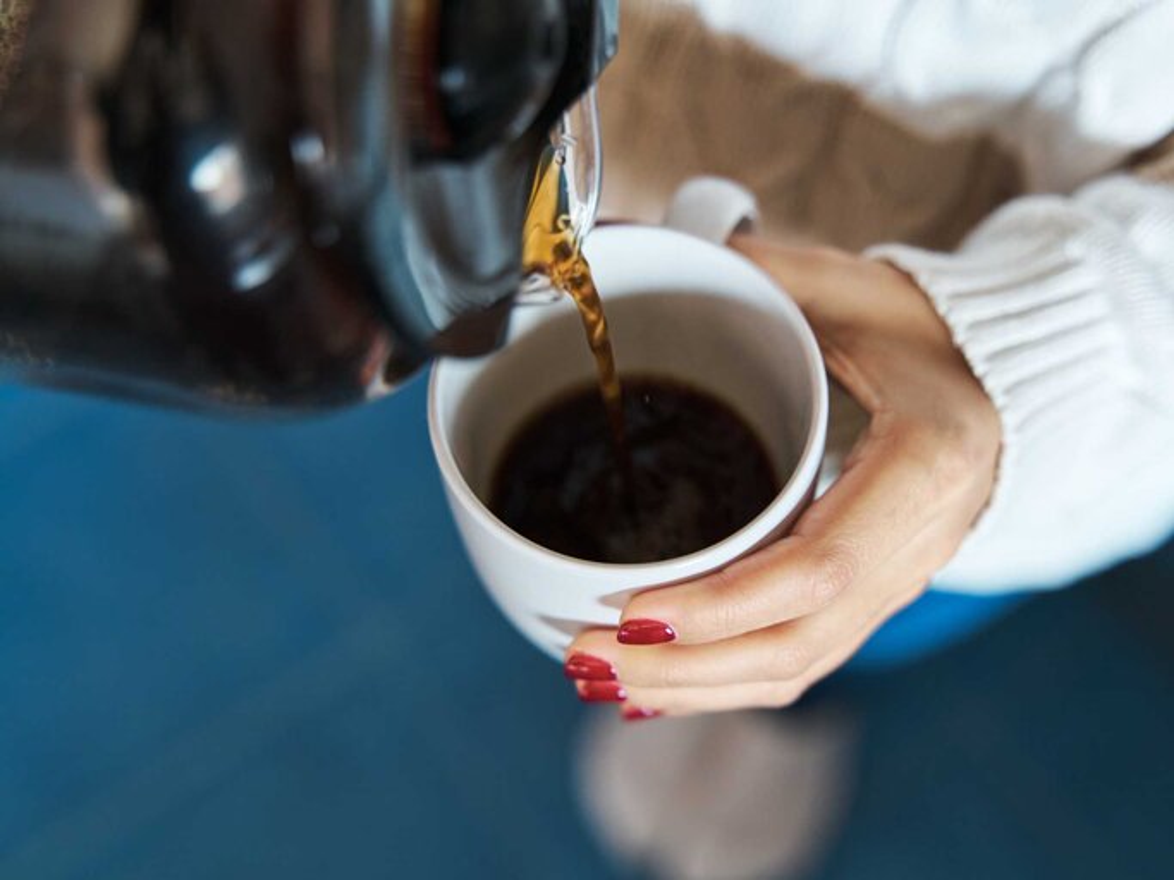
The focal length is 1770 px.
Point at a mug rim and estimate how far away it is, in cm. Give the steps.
Pixel: (697, 557)
Edge pixels: (463, 506), (827, 403)
Apparent size = √((827 - 463)² + (506 - 403)²) = 378 px
True size ≈ 7.7 cm
Depth = focal length × true size / apparent size = 1770 × 7.7 / 378 = 36.1 cm
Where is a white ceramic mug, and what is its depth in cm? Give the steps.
Pixel: (652, 334)
Edge pixels: (483, 578), (752, 196)
Apparent size = √((752 - 483)² + (578 - 196)²) = 467 px
True size ≈ 10.6 cm
Depth = focal length × true size / apparent size = 1770 × 10.6 / 467 = 40.2 cm
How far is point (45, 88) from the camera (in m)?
0.291
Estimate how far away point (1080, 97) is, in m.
0.426
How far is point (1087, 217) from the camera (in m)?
0.420
